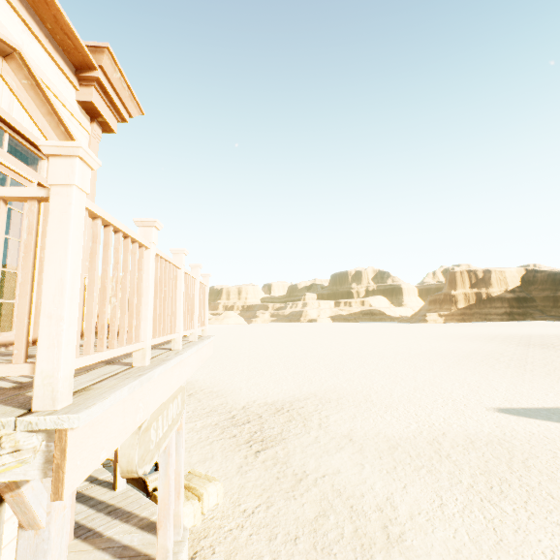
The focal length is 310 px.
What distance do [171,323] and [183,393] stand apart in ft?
4.33

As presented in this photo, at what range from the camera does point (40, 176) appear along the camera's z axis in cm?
407

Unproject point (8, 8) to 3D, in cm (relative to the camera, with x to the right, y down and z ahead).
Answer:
(-312, -312, 355)

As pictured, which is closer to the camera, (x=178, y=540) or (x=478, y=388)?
(x=178, y=540)

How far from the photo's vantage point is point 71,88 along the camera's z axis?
4.80 m

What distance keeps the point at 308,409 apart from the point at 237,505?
645 cm

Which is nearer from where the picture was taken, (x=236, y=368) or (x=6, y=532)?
(x=6, y=532)

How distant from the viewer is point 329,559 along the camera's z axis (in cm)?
489

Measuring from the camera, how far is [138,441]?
7.64 ft

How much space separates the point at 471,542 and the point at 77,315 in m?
6.92

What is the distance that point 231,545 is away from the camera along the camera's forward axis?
5255 mm

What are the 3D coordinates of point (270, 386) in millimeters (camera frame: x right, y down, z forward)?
(-470, 5625, 16630)

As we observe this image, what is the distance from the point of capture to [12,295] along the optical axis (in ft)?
12.5

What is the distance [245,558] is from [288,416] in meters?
6.82

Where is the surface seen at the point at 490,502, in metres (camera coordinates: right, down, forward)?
(4.18, 4.40, 6.17)

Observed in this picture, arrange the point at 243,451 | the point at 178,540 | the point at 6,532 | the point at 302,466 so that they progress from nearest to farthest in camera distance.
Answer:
the point at 6,532 < the point at 178,540 < the point at 302,466 < the point at 243,451

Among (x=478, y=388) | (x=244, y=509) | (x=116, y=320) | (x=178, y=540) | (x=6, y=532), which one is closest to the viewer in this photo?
(x=116, y=320)

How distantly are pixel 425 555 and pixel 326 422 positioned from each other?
603 centimetres

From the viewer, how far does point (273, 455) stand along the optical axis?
334 inches

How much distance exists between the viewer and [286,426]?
1060 centimetres

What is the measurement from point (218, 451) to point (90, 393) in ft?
28.4

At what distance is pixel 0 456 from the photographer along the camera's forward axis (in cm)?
98

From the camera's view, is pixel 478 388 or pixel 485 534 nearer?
pixel 485 534
